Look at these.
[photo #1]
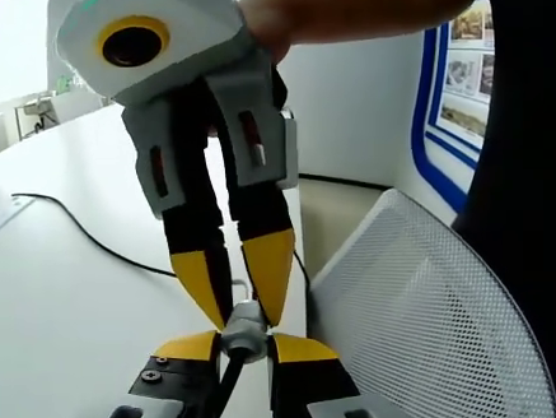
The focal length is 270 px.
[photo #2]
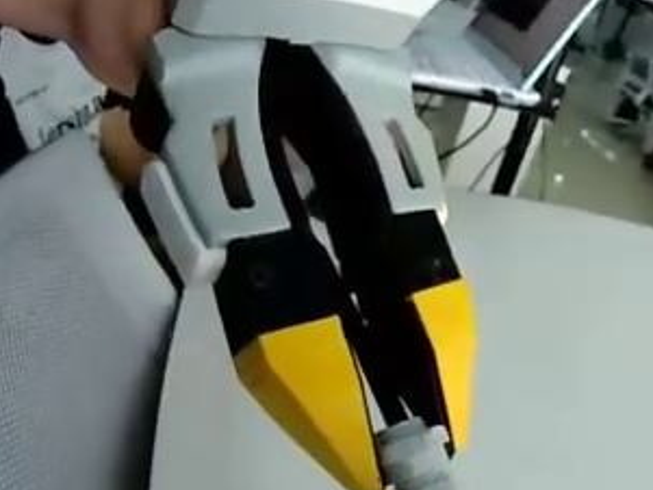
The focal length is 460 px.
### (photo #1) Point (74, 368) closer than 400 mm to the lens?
Yes.

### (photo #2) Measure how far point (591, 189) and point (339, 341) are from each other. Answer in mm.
Approximately 2843 mm.

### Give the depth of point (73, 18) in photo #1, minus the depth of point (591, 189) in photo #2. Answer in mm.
-2386 mm.

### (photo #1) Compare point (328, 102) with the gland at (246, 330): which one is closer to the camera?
The gland at (246, 330).

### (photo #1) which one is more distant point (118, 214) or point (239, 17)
Point (118, 214).

